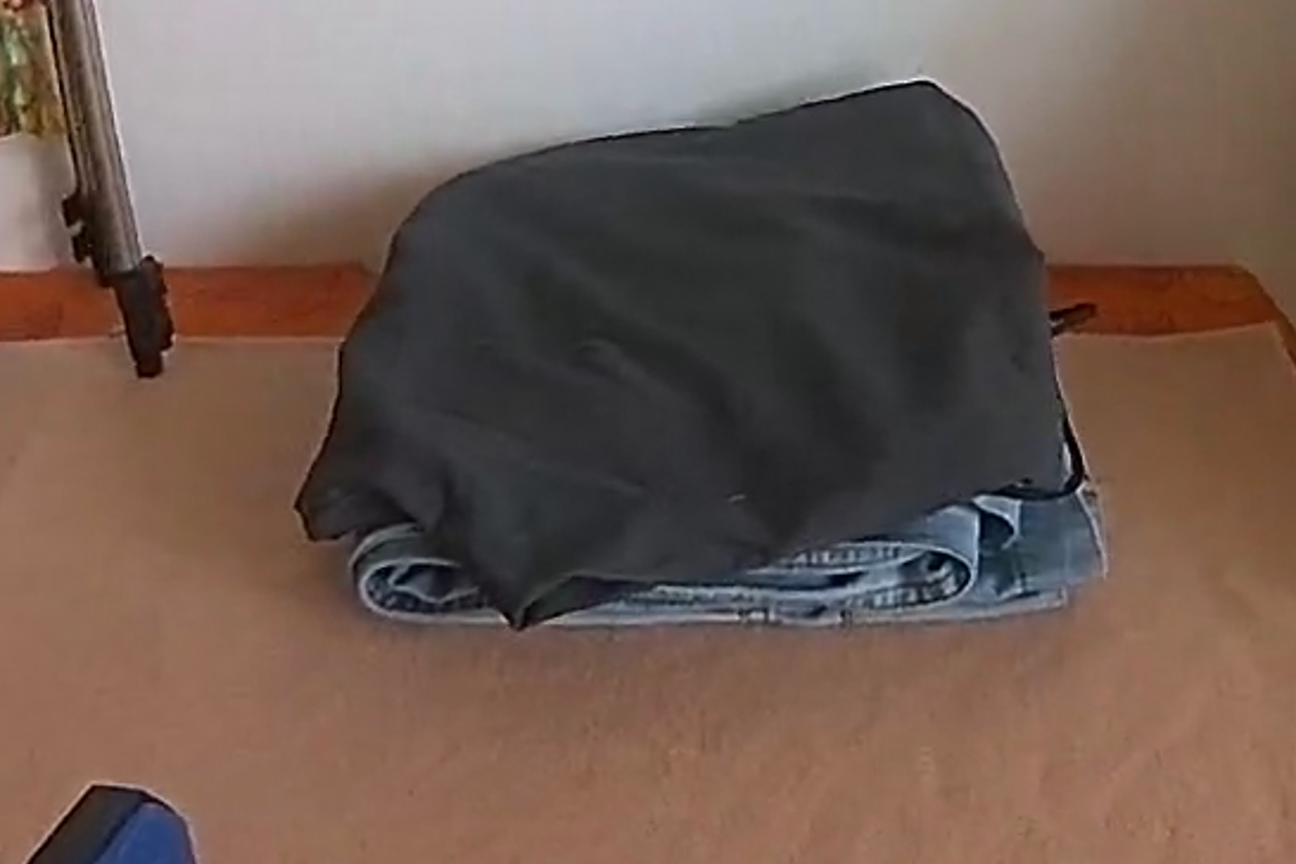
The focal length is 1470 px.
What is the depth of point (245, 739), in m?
0.43
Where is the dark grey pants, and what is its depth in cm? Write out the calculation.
Location: (701, 345)
Opposite edges: (328, 422), (1044, 289)
Apparent size = √((1044 − 328)² + (422 − 289)²) = 728 px
Actual size ≈ 25.4 cm
Distance from the camera = focal length × actual size ÷ apparent size = 1470 × 25.4 ÷ 728 = 51.3 cm
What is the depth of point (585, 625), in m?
0.49
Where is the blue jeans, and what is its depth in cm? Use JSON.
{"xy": [772, 582], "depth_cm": 47.3}
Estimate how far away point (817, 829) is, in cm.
42.0
